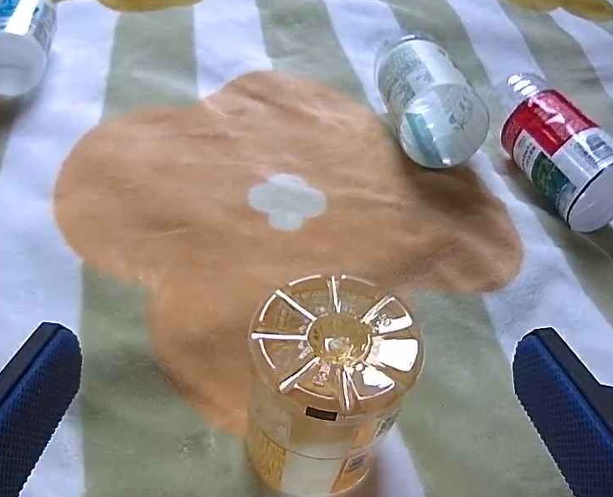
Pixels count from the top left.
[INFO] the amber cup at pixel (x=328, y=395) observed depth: 15.2 centimetres
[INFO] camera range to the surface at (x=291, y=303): 17.4 centimetres
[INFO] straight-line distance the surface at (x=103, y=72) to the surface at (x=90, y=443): 29.5 centimetres
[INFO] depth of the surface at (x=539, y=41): 48.5 centimetres
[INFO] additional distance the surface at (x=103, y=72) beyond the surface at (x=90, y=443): 17.9 centimetres
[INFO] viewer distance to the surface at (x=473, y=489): 20.4 centimetres
